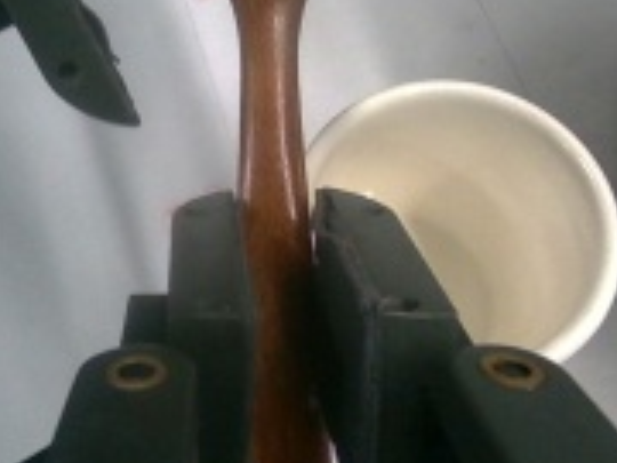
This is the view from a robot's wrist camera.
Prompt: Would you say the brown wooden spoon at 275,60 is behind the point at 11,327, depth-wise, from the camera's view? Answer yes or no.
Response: no

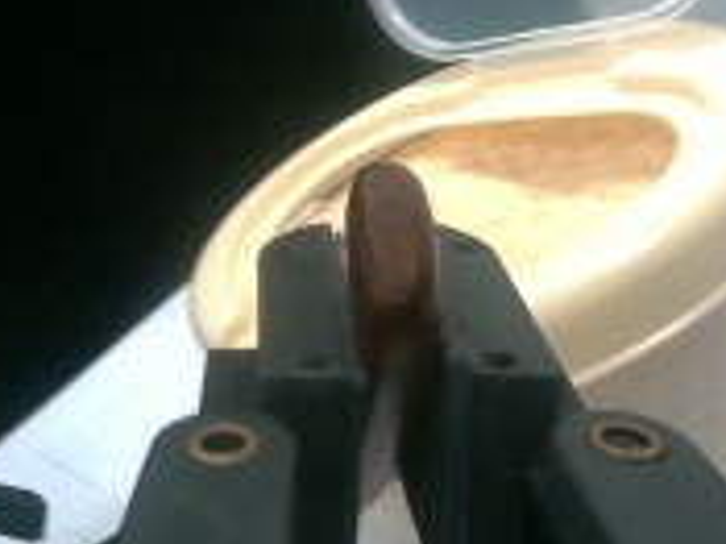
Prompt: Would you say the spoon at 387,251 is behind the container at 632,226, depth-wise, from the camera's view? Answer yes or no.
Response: no

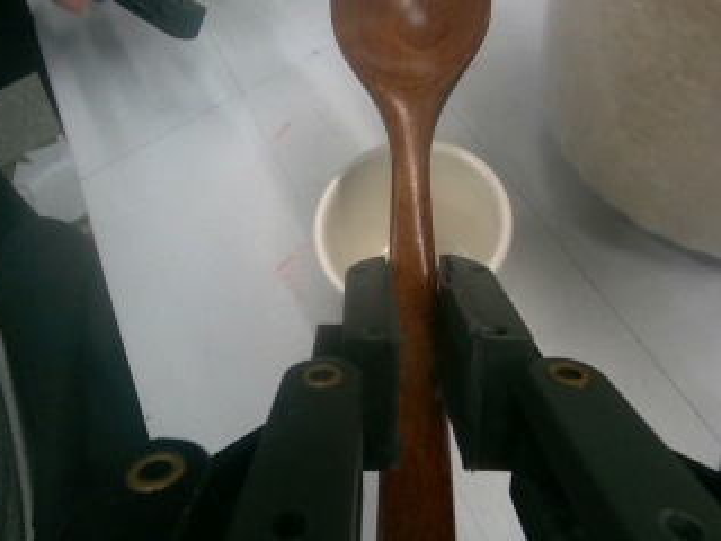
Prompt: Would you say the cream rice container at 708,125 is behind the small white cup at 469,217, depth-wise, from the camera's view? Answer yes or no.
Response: no

